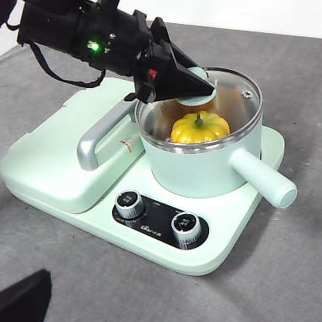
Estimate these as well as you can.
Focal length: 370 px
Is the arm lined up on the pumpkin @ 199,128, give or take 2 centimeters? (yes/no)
No.

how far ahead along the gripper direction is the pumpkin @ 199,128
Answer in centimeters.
Along where the gripper points, the separation between its tips and the pumpkin @ 199,128 is 38.4 centimeters.

